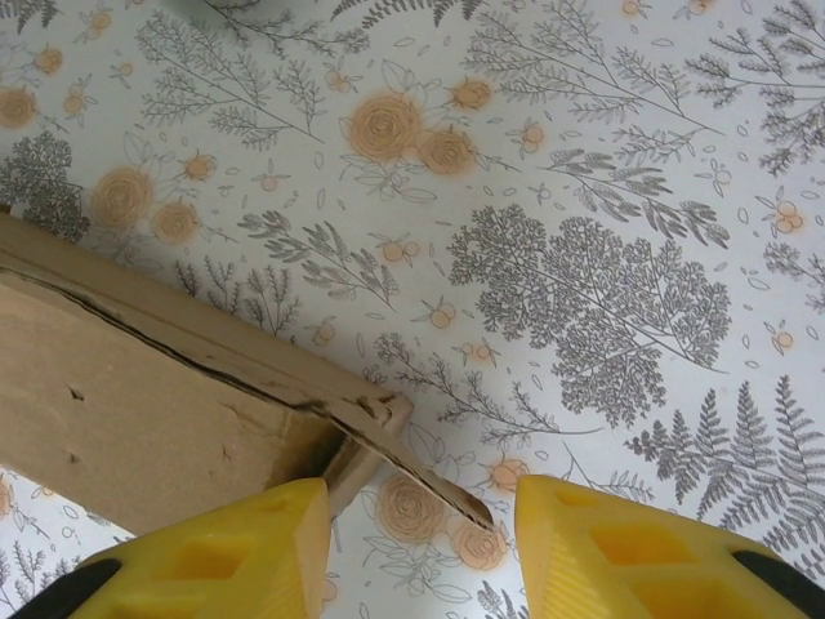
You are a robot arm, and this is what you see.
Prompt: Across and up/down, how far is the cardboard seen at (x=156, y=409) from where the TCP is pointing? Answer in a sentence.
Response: The sideways and vertical offset from the gripper's axis to the cardboard is 6.2 centimetres left and 0.1 centimetres up.

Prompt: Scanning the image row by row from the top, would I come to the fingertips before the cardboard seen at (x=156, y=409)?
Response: No.

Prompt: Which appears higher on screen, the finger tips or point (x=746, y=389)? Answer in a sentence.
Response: Point (x=746, y=389) is higher in the shot.

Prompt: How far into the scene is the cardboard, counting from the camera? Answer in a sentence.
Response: Seen from the camera, the cardboard lies at a depth of 11.7 centimetres.

